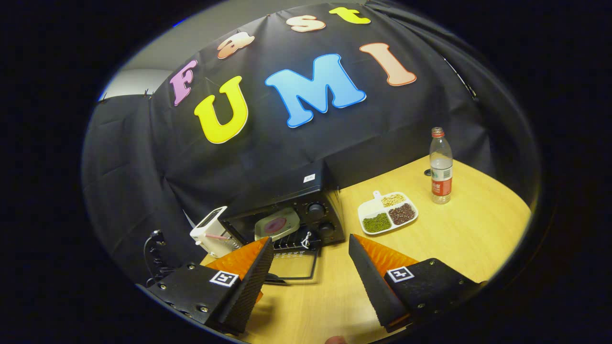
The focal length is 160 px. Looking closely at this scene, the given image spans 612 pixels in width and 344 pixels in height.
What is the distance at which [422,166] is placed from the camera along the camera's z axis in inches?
20.04

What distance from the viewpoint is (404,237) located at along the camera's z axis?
275 millimetres

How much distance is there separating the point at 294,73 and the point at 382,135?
444 mm

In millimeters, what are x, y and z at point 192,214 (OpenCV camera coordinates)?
(-772, 299, 780)

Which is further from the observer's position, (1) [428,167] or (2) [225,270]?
(1) [428,167]

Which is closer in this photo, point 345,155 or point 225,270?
point 225,270

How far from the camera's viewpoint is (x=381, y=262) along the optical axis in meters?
0.08

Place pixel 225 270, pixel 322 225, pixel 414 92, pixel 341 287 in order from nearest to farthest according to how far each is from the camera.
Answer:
1. pixel 225 270
2. pixel 341 287
3. pixel 322 225
4. pixel 414 92

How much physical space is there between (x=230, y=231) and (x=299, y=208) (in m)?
0.25

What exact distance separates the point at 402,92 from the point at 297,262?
769mm

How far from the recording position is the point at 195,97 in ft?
1.79

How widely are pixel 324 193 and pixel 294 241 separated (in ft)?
0.53

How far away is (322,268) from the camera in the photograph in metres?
0.29

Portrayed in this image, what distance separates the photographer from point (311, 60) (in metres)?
0.45

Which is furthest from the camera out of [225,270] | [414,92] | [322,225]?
[414,92]

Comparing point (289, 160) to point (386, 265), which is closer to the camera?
point (386, 265)

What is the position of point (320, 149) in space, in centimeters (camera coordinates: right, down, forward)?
(4.9, -11.5, 57.9)

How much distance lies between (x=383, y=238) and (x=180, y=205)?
114.0cm

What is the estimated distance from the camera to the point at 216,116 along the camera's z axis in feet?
1.88

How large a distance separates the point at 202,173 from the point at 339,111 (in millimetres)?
768

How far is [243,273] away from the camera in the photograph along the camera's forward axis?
0.07 m

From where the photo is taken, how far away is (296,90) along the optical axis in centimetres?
50.0

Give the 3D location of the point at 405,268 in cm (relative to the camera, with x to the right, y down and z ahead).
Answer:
(6.0, 6.5, 6.2)
